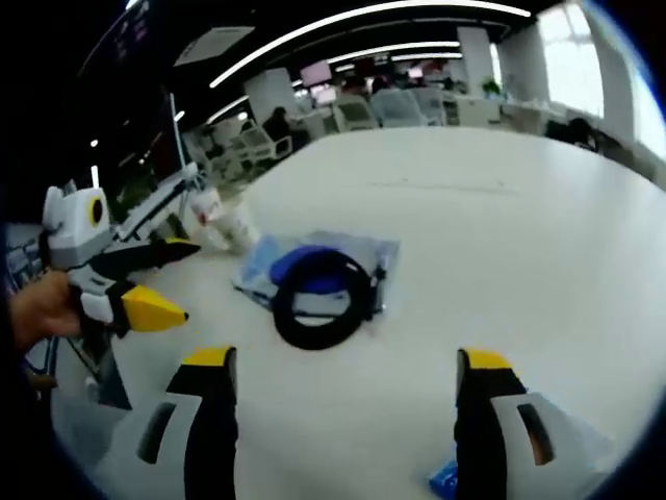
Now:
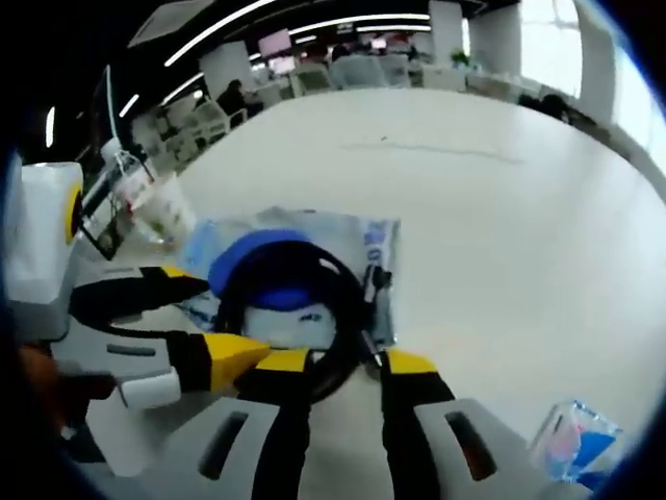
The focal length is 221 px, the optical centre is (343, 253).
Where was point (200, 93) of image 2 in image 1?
[244, 115]
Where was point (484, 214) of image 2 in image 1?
[470, 237]
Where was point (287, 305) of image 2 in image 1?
[324, 290]
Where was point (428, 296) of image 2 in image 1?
[414, 290]
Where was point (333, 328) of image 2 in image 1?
[348, 303]
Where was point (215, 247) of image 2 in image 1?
[275, 253]
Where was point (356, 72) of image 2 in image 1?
[394, 105]
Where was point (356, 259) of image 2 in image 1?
[370, 264]
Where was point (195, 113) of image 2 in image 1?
[241, 136]
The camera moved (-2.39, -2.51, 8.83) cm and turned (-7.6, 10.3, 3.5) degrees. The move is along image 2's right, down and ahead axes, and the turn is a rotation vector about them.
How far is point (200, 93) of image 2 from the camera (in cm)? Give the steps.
Match in image 1: (244, 115)
Lens distortion: too large to triangulate
Depth ≈ 324.0 cm
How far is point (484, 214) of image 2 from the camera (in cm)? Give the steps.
Match in image 1: (470, 237)
Lens distortion: too large to triangulate
Depth ≈ 18.4 cm
